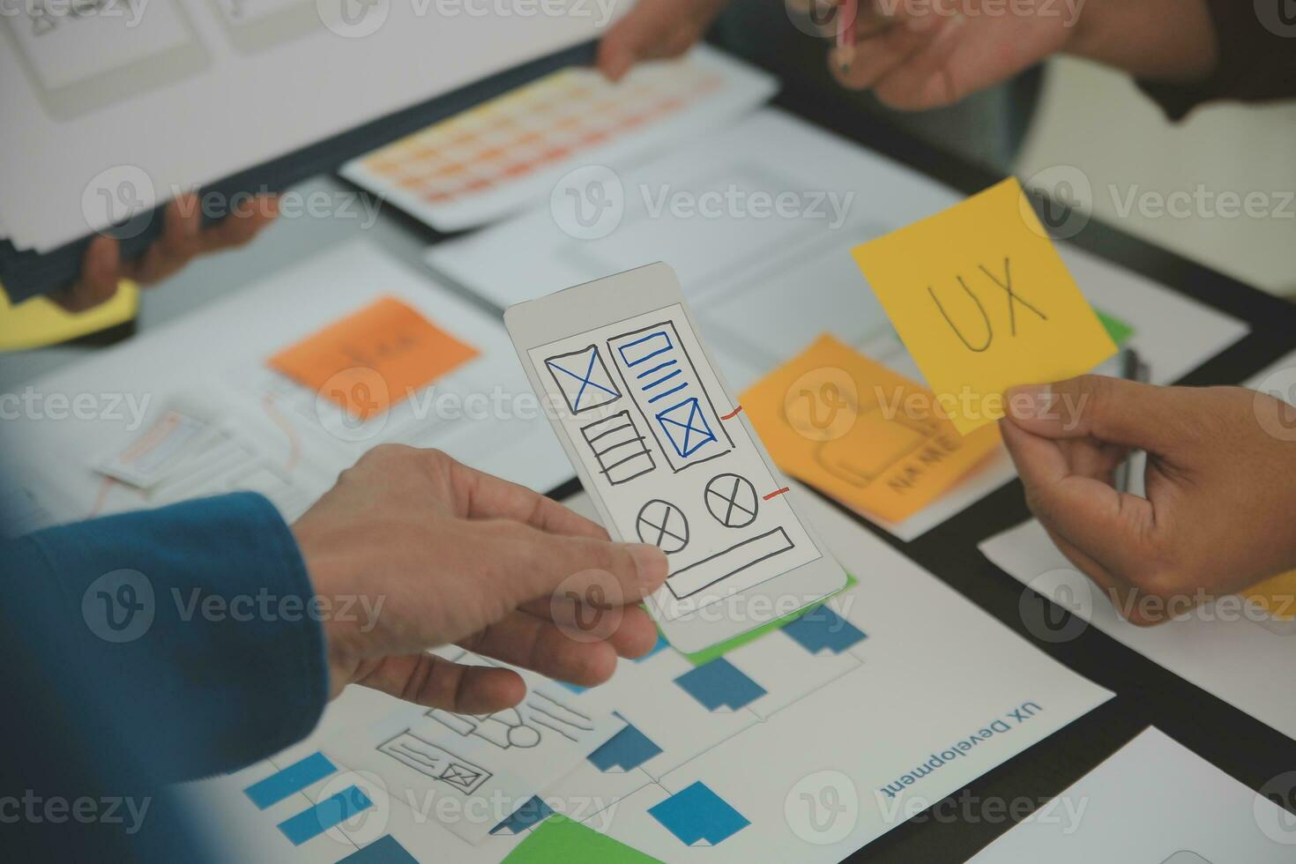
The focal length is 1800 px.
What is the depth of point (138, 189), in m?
0.758
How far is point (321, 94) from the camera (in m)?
0.790
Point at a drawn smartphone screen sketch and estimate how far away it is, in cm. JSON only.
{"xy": [672, 453], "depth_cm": 59.2}
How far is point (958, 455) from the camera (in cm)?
72.1
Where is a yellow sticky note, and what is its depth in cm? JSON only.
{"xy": [984, 303], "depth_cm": 64.7}
